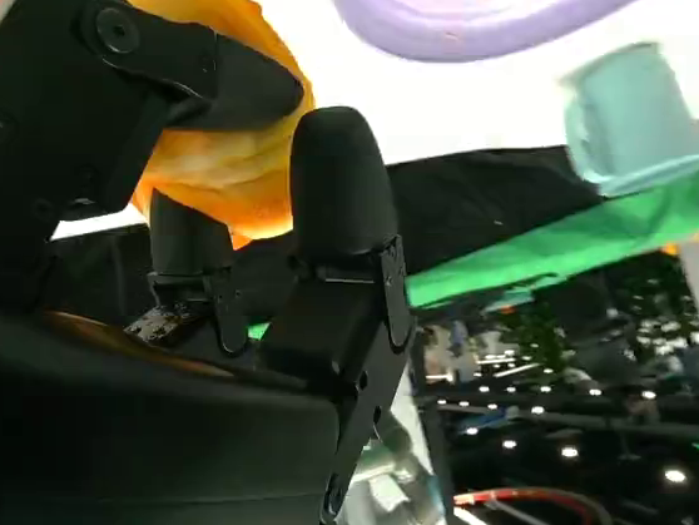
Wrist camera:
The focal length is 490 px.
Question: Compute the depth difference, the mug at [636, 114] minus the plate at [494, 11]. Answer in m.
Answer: 0.101

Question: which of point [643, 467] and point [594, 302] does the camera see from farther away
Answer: point [643, 467]

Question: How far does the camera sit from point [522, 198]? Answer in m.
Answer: 0.899

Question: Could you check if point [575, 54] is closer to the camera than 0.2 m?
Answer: No.

